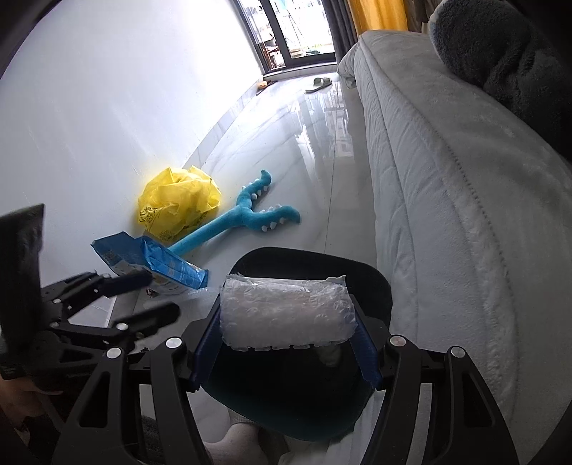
nearest pick (pixel (325,227), pixel (276,73)): pixel (325,227)
lens-to-pixel (133,95) distance: 61 cm
farther from camera (pixel (385,79) vs pixel (130,167)): pixel (130,167)
